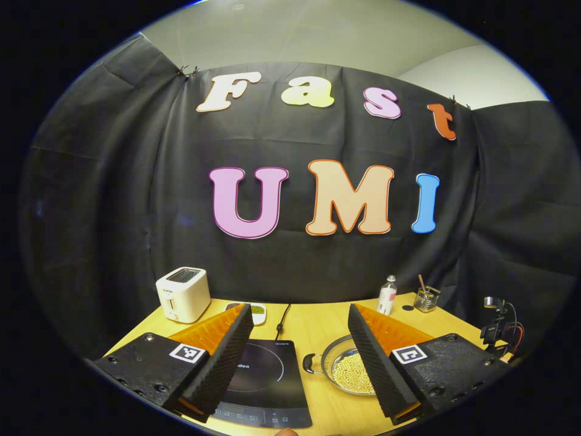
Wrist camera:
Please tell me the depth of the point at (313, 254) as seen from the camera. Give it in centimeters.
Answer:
roughly 72.9 centimeters
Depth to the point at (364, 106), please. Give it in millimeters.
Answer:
roughly 676 millimeters
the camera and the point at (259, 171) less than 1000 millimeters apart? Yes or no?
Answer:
yes
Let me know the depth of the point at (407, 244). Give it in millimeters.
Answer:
roughly 708 millimeters
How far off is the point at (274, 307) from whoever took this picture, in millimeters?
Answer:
roughly 702 millimeters
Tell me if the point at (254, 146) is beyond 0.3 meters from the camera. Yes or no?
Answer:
yes
